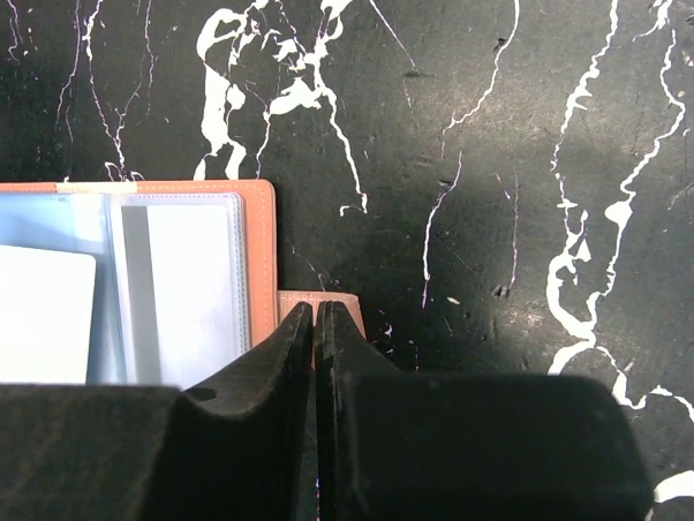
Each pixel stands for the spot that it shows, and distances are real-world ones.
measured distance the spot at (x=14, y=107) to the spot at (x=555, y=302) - 23.2 centimeters
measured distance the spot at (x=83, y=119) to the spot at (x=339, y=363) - 16.2 centimeters
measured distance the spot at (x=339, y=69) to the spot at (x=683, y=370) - 14.7 centimeters
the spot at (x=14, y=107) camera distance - 19.3 centimeters
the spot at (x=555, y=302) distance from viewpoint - 14.8 centimeters
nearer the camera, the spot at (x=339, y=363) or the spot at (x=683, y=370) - the spot at (x=339, y=363)
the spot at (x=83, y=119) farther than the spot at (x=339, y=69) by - 3.0 centimeters
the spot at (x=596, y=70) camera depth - 13.5 centimeters
